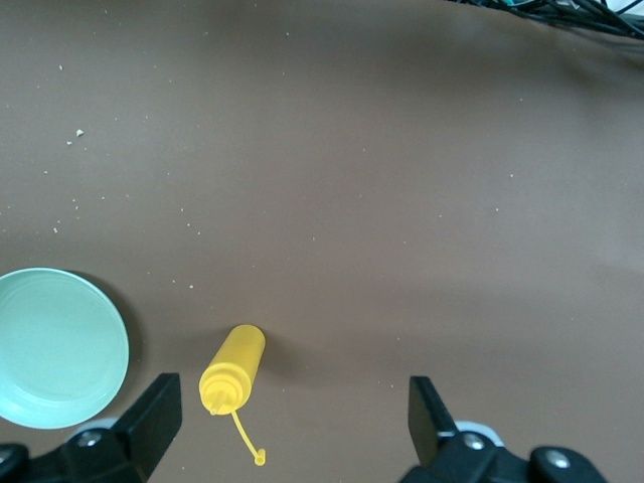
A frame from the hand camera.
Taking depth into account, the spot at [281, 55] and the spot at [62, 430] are 22 inches apart.
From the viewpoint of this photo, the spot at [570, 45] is 19 inches away.
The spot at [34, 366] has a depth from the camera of 19 inches.
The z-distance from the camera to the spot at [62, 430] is 20 inches.
